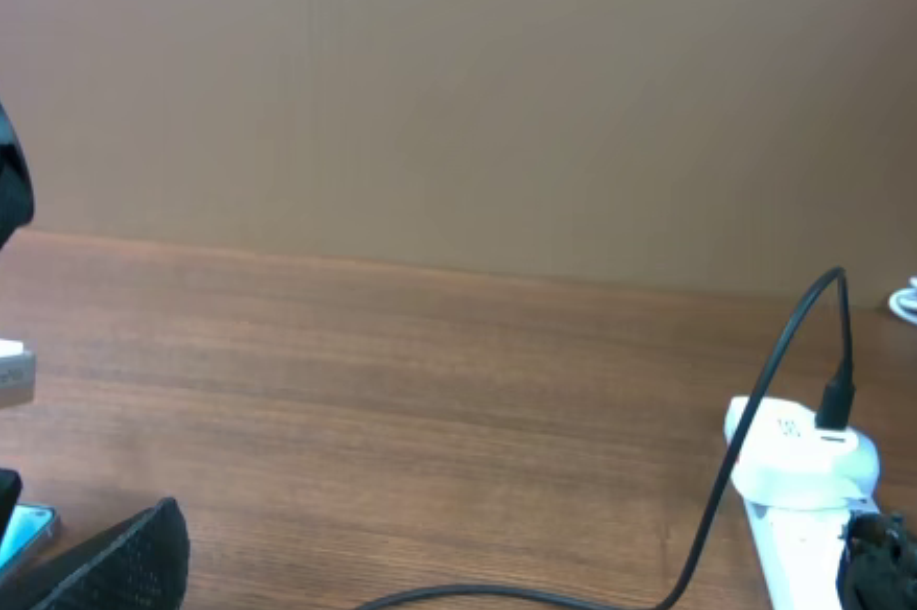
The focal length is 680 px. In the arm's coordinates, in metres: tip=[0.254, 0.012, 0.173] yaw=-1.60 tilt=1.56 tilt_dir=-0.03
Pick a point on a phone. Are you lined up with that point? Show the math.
Phone: at (32, 527)
Spot straight below the gripper: below the picture
Offset right in the picture ≈ -0.215 m
Offset up in the picture ≈ 0.166 m
Picture right, in the arm's axes = (cos(yaw), sin(yaw)) = (cos(-1.60), sin(-1.60)) = (-0.029, -1.000)
Picture up, in the arm's axes = (-sin(yaw), cos(yaw)) = (1.000, -0.029)
Move = offset right × picture right + offset up × picture up = -0.215 × (-0.029, -1.000) + 0.166 × (1.000, -0.029) = (0.172, 0.210) m
New position = tip + move = (0.254, 0.012) + (0.172, 0.210) = (0.426, 0.222) m
Distance to move = √(0.172² + 0.210²) = 0.271 m
Lined up (within 0.02 m)? 0.271 ≥ 0.02, so no
